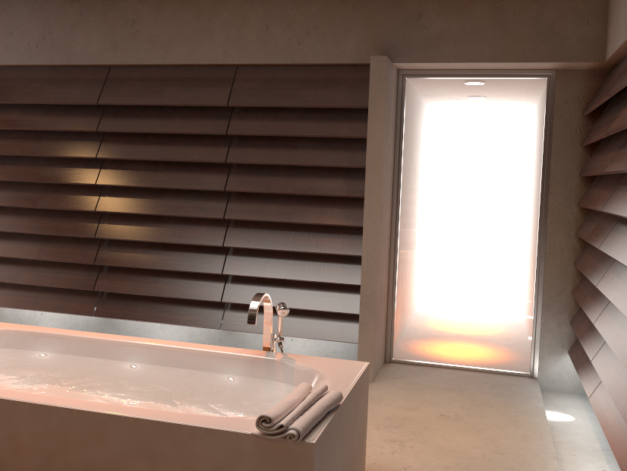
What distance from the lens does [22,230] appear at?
4963 mm

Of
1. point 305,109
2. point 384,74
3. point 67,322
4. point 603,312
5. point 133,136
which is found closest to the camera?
point 603,312

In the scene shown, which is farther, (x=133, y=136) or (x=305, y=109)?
(x=133, y=136)

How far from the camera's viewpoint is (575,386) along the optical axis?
4.36 metres

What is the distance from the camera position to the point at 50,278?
16.3ft

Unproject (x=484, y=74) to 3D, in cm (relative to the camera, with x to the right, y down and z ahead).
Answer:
(112, -105, 439)

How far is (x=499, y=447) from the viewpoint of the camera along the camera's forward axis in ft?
10.7

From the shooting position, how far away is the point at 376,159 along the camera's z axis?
4.08 metres

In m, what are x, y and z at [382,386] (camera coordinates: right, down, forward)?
(0.42, 0.92, 4.14)

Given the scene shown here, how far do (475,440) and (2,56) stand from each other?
4227 mm

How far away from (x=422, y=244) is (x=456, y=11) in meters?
1.53

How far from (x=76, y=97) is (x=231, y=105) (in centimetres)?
119

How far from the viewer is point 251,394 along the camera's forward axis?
102 inches

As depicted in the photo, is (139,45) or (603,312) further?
(139,45)

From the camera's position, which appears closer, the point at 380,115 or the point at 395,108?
the point at 380,115

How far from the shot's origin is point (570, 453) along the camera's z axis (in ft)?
11.1

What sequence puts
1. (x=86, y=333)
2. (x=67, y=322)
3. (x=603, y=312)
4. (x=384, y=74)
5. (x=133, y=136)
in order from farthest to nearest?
(x=67, y=322) > (x=133, y=136) > (x=384, y=74) > (x=603, y=312) > (x=86, y=333)

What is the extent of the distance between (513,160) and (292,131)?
4.78 feet

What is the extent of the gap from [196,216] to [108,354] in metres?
1.72

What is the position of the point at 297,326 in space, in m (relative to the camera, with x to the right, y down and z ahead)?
(-0.11, 0.60, 4.50)

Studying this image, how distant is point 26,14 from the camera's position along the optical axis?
16.1 feet

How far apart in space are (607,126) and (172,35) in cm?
288

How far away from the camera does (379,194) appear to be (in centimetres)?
409
